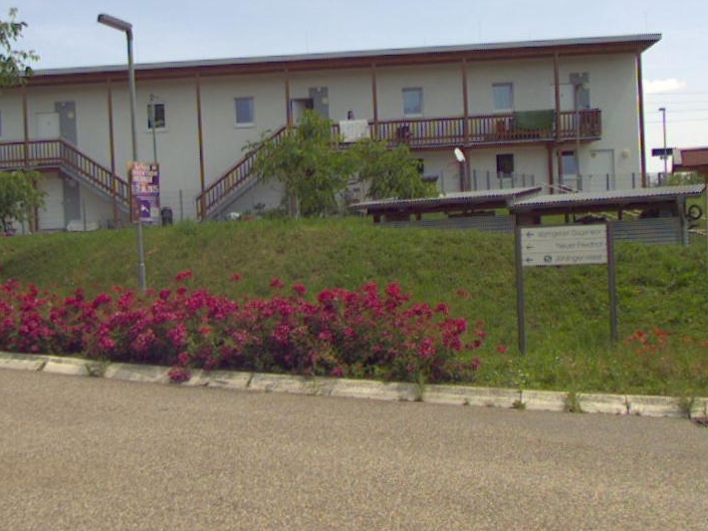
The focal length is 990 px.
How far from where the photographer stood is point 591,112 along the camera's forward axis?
42.4 meters

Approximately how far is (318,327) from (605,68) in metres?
34.5

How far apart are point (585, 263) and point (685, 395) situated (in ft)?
17.0

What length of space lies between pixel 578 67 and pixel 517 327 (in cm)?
3188

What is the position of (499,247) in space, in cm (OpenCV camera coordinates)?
(218, -27, 1587)

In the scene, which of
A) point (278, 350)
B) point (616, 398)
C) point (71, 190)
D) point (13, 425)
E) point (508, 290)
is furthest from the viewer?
point (71, 190)

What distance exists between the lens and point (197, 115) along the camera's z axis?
136ft

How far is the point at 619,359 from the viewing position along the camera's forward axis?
36.7ft

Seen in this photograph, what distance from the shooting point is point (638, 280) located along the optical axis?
49.4 feet

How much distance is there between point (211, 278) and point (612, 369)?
5113mm

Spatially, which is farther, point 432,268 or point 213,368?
point 432,268

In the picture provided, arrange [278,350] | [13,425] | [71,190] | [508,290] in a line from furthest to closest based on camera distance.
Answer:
[71,190] > [508,290] > [278,350] > [13,425]

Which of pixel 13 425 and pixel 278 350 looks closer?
pixel 13 425

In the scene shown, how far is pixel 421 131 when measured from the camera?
139ft

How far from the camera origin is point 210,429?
324 inches

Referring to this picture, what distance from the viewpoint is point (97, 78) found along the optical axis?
40.6m

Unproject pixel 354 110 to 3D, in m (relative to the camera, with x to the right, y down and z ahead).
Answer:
(-0.09, -6.25, 41.95)

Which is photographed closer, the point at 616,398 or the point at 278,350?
the point at 616,398

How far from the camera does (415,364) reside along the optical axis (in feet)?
36.2

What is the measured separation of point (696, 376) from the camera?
11.0 m

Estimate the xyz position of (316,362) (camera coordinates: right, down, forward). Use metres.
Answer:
(-0.45, 1.04, 11.15)

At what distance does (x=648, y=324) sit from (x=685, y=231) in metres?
6.04

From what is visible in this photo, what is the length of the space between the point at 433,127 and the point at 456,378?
32.1 meters
